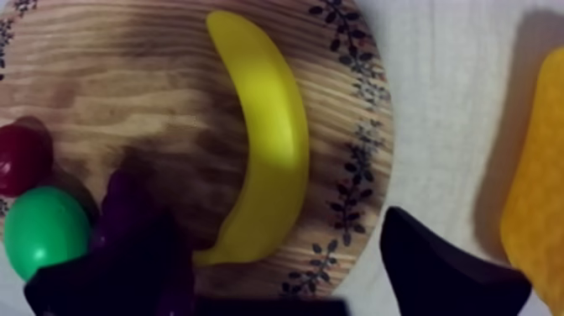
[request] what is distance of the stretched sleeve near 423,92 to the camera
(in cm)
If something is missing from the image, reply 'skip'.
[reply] skip
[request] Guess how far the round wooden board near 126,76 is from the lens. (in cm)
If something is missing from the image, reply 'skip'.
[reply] 17.3
